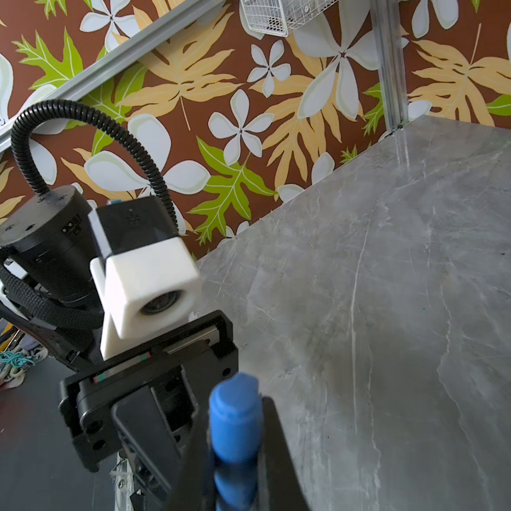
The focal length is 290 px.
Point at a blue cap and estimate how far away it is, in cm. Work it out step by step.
Position in the image: (234, 401)
Endpoints: (210, 419), (262, 416)
Span in pixels = sqrt((262 - 210)^2 + (419 - 416)^2) = 52 px
Actual span: about 1.3 cm
Depth = focal length * actual span / span in pixels = 290 * 1.3 / 52 = 7.2 cm
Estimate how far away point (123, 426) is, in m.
0.131
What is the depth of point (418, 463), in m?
0.279
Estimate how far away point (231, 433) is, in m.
0.068
